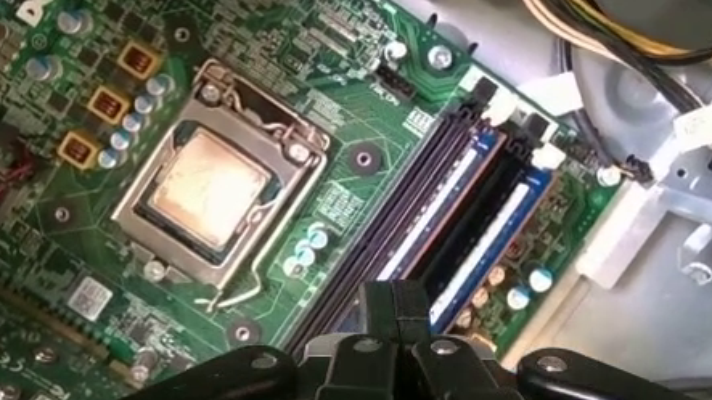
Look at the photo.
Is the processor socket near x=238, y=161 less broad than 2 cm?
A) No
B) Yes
A
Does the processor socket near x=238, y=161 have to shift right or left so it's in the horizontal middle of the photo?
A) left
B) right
B
